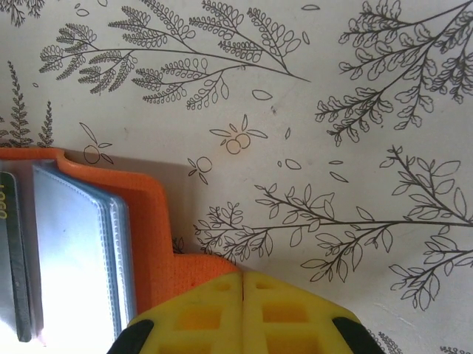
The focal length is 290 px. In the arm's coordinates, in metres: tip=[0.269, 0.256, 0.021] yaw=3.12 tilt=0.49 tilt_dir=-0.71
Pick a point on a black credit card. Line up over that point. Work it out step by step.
Black credit card: pixel (9, 186)
Where the gripper would land: (251, 274)
Error right in the picture: about -0.097 m
Error up in the picture: about 0.031 m
Picture right, in the arm's axes = (cos(yaw), sin(yaw)) = (cos(3.12), sin(3.12)) = (-1.000, 0.022)
Picture up, in the arm's axes = (-sin(yaw), cos(yaw)) = (-0.022, -1.000)
Move = error right * picture right + error up * picture up = -0.097 * (-1.000, 0.022) + 0.031 * (-0.022, -1.000) = (0.096, -0.033) m
Goal = tip + move = (0.269, 0.256) + (0.096, -0.033) = (0.365, 0.223) m
Distance to move = sqrt(0.096^2 + (-0.033)^2) = 0.102 m
Lined up already (within 0.02 m)? 0.102 >= 0.02, so no
